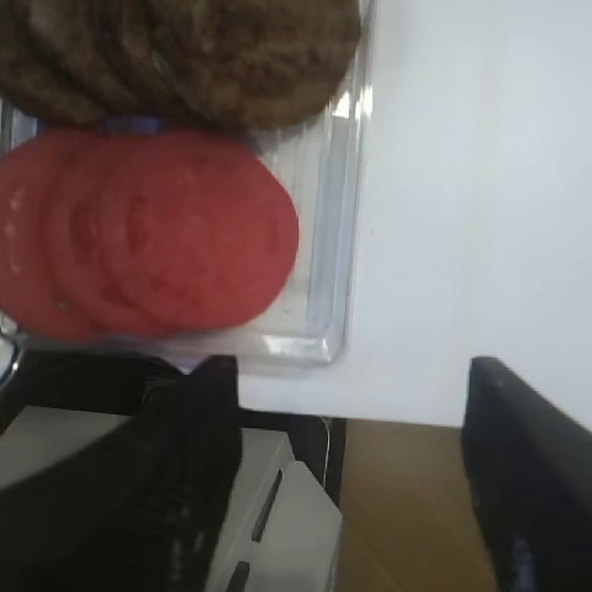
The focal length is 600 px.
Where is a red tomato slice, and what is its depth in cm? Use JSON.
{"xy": [200, 225], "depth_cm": 24.0}
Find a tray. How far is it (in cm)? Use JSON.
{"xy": [312, 157], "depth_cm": 27.2}
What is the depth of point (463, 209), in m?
0.276
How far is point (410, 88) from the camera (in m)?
0.273
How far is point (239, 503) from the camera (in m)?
0.742
